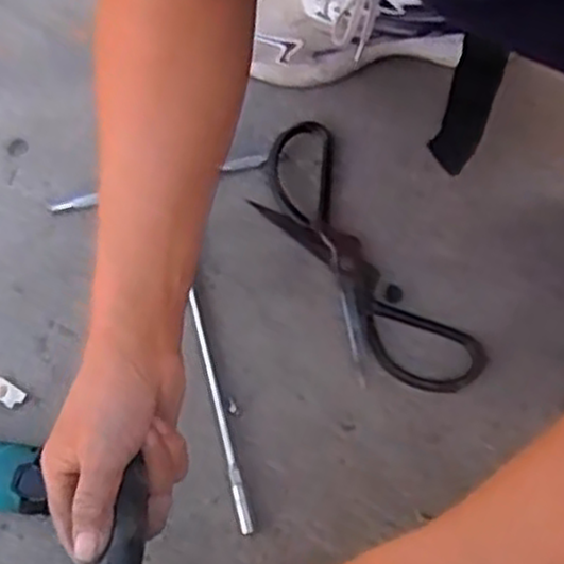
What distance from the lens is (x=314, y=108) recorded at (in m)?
0.695

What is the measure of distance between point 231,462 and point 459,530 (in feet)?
0.969

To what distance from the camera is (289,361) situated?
62.3cm

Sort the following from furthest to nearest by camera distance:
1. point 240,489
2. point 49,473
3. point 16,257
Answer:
point 16,257
point 240,489
point 49,473

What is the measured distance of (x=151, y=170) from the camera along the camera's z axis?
0.447 meters

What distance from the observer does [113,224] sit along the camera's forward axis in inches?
17.55

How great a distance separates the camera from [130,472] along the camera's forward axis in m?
0.425

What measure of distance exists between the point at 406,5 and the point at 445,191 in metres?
0.144

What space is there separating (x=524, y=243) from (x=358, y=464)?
22.0 cm

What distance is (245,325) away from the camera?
63.3 centimetres

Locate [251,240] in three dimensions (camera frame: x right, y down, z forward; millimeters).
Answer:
(-25, -32, 650)

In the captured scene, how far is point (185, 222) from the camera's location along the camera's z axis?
0.460 metres

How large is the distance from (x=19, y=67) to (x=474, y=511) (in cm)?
56.4

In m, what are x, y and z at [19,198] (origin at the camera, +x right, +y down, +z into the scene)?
(-0.213, -0.068, 0.660)

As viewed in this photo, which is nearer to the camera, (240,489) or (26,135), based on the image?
(240,489)

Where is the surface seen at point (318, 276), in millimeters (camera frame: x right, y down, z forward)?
(28, -3, 643)

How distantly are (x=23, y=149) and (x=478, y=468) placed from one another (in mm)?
447

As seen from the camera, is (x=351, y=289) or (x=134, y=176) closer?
(x=134, y=176)

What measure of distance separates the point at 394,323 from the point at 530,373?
0.108 m

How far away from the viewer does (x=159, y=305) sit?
0.445 metres

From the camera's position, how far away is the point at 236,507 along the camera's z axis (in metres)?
0.581

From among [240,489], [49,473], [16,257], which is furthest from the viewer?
[16,257]

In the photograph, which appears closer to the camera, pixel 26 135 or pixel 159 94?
pixel 159 94
